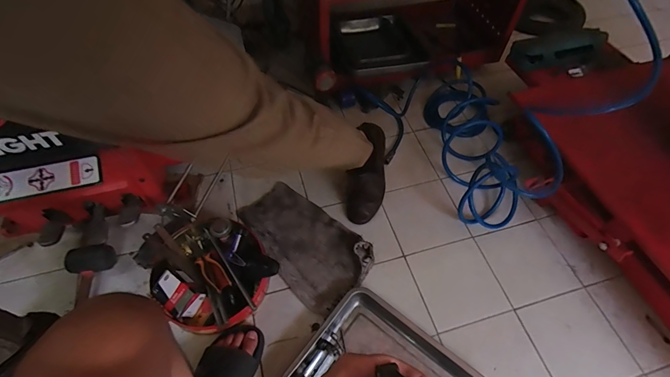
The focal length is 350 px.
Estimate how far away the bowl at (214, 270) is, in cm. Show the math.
Endpoints: (150, 274), (274, 274)
Actual span ≈ 29.2 cm
Span in pixels = 274 − 150 = 124 px
Distance = focal length × actual span ÷ span in pixels = 350 × 29.2 ÷ 124 = 82.4 cm
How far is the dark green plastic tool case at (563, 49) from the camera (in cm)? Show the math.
Endpoints: (507, 57), (605, 43)
Actual span ≈ 30.2 cm
Span in pixels = √((605 − 507)² + (57 − 43)²) = 99 px
Distance = focal length × actual span ÷ span in pixels = 350 × 30.2 ÷ 99 = 106.8 cm
